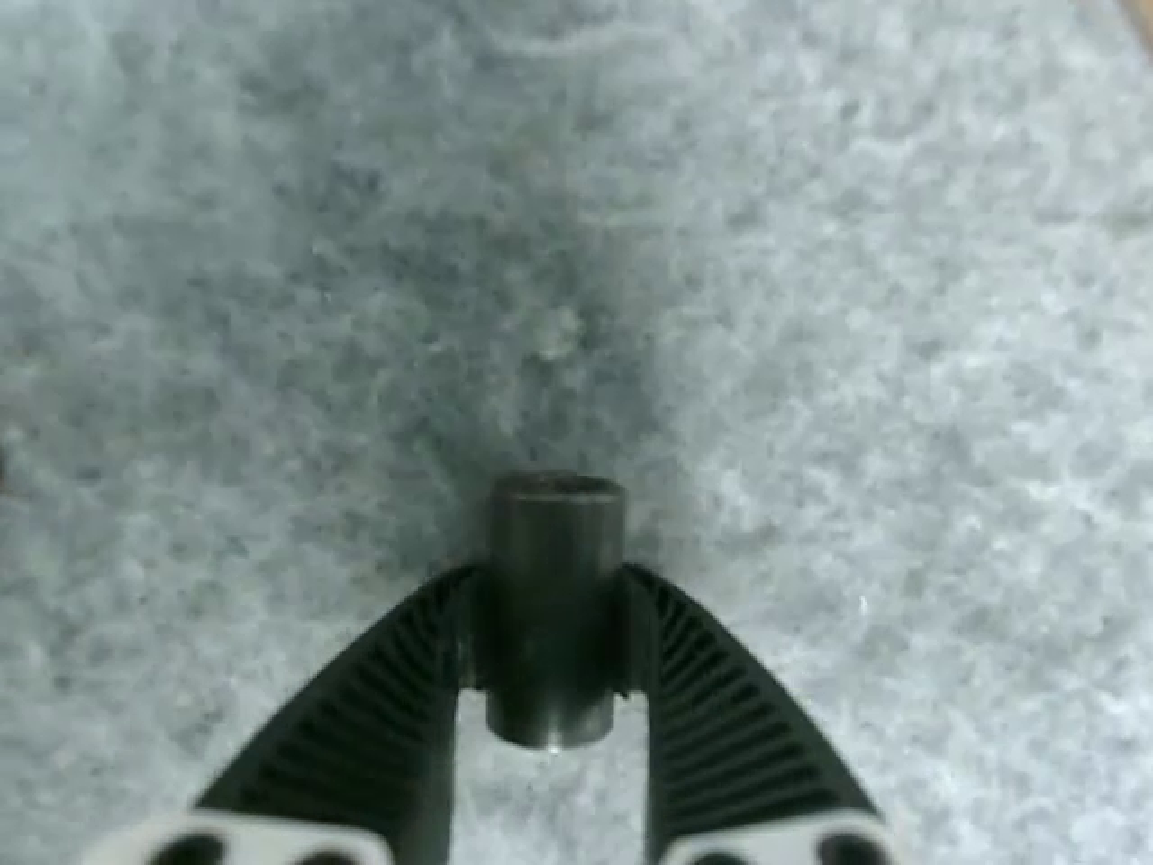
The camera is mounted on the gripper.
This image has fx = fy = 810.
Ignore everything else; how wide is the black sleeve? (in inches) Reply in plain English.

Roughly 0.8 inches.

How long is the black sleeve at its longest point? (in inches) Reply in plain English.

1.5 inches or so.

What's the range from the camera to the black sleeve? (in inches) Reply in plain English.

4.3 inches or so.

